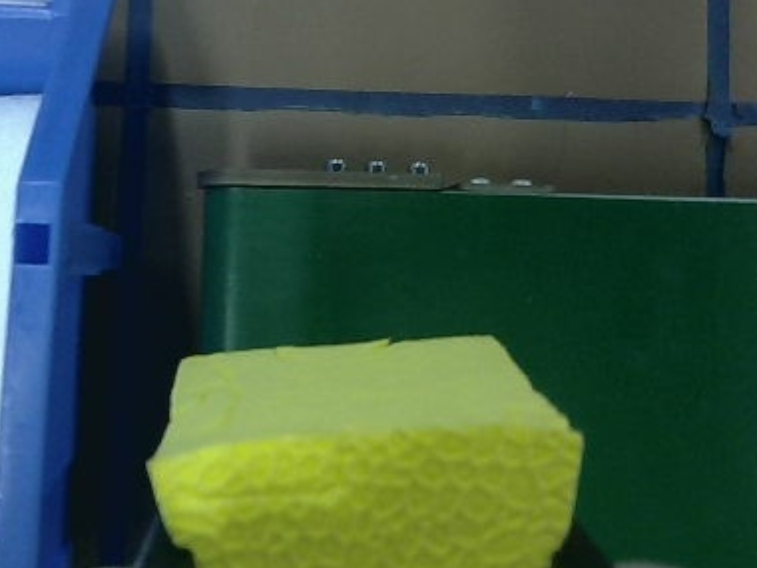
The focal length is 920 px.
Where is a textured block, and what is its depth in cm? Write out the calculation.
Pixel: (367, 497)
Endpoints: (156, 501), (576, 501)
Span in the image = 576 - 156 = 420 px
True span: about 5.6 cm
Distance from the camera = focal length * true span / span in the image = 920 * 5.6 / 420 = 12.3 cm
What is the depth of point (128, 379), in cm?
36.1
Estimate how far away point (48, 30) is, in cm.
31.2
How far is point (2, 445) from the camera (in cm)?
22.6
